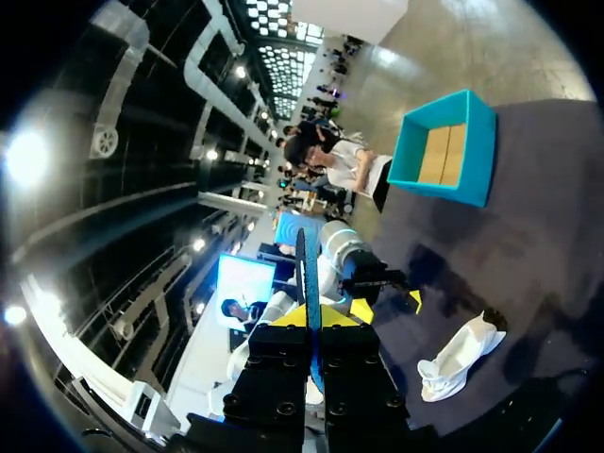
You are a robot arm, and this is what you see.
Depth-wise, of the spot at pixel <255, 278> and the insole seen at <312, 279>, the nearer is the insole seen at <312, 279>.
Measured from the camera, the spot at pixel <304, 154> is 1641 mm away.
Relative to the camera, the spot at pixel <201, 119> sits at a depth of 4628 mm.
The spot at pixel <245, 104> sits 6236 mm from the camera.
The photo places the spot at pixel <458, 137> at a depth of 487 mm.
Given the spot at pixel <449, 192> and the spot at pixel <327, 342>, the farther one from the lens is the spot at pixel <449, 192>.
